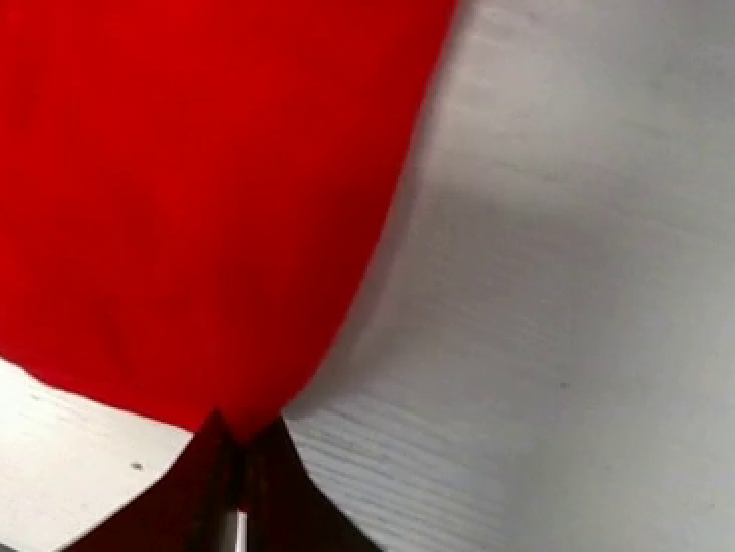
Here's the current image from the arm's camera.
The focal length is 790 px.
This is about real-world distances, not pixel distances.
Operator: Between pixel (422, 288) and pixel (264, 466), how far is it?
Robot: 3.6cm
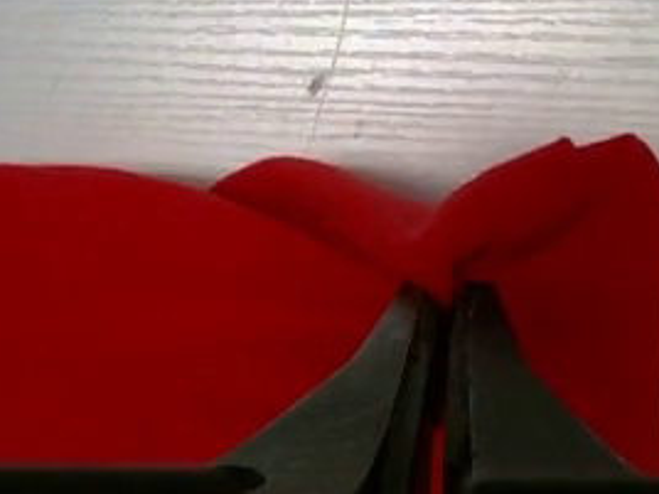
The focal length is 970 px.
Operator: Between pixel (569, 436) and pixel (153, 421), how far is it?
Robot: 17.2cm
